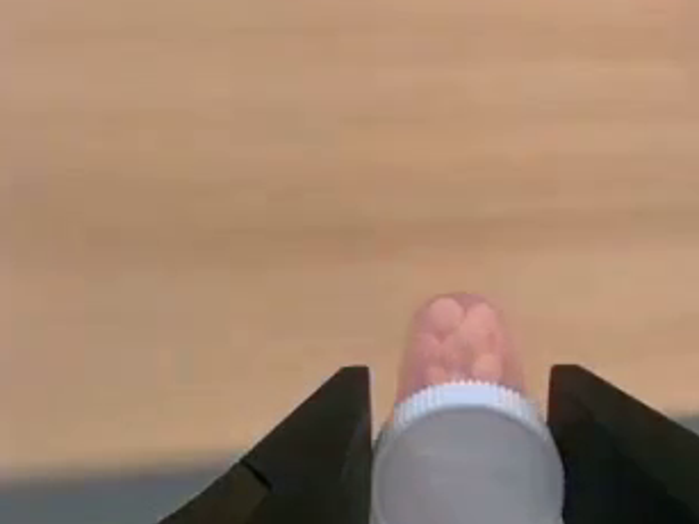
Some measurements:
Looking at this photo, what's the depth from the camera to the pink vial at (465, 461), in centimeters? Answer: 9.3 cm.
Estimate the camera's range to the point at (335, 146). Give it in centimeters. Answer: 21.4 cm.
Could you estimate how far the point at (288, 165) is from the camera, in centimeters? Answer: 21.4 cm.
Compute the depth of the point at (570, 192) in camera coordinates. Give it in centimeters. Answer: 21.4 cm.
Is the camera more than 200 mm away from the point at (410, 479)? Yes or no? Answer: No.
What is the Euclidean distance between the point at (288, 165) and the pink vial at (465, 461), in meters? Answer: 0.136 m.
